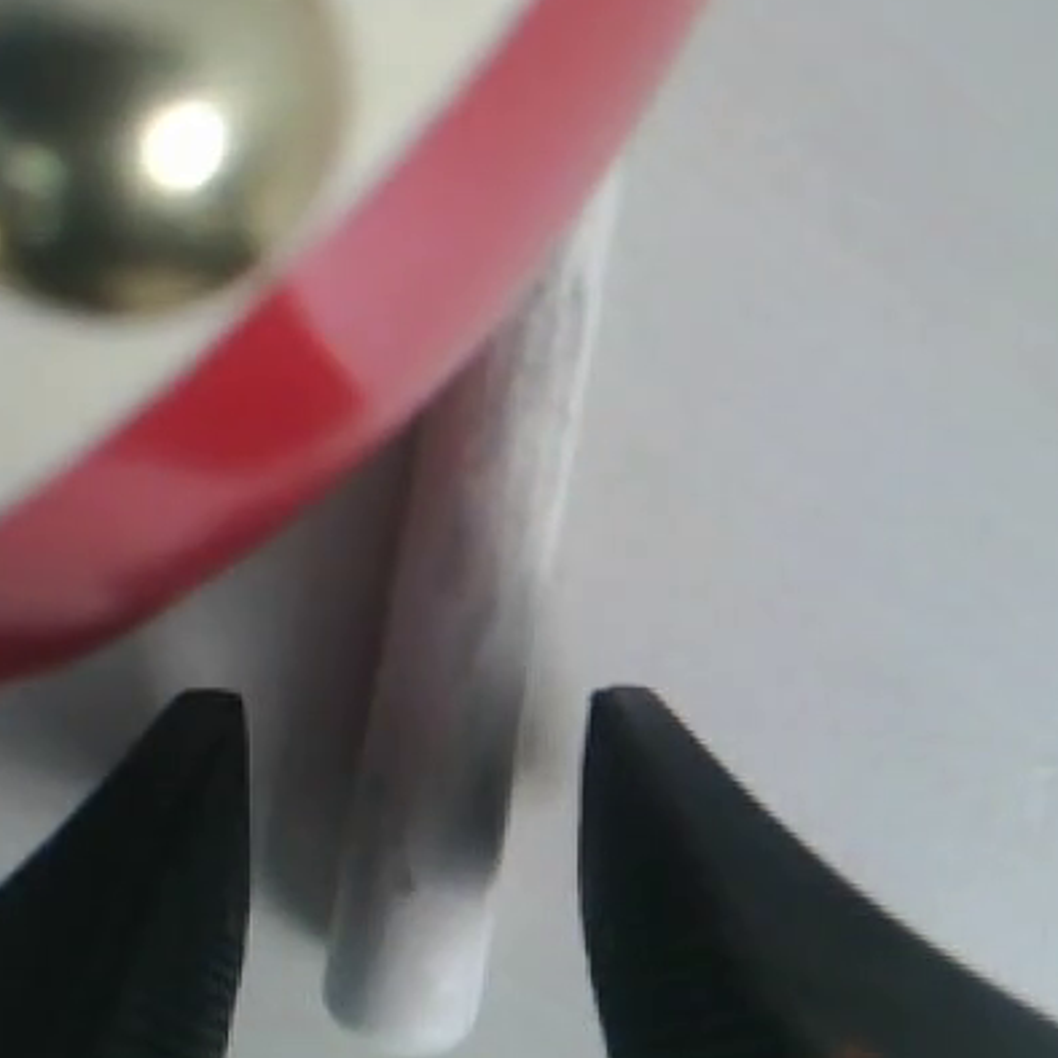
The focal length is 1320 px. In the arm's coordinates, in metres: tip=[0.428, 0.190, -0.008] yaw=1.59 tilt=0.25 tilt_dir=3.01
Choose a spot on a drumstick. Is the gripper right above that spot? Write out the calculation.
Drumstick: at (414, 917)
Spot straight below the gripper: (420, 776)
Offset right in the image ≈ 0.000 m
Offset up in the image ≈ -0.012 m
Image right, in the arm's axes = (cos(yaw), sin(yaw)) = (cos(1.59), sin(1.59)) = (-0.019, 1.000)
Image up, in the arm's axes = (-sin(yaw), cos(yaw)) = (-1.000, -0.019)
Move = offset right · image right + offset up · image up = 0.000 · (-0.019, 1.000) + (-0.012) · (-1.000, -0.019) = (0.012, 0.000) m
Target = tip + move = (0.428, 0.190) + (0.012, 0.000) = (0.440, 0.190) m
Distance to move = √(0.012² + 0.000²) = 0.012 m
Lined up (within 0.02 m)? 0.012 < 0.02, so yes
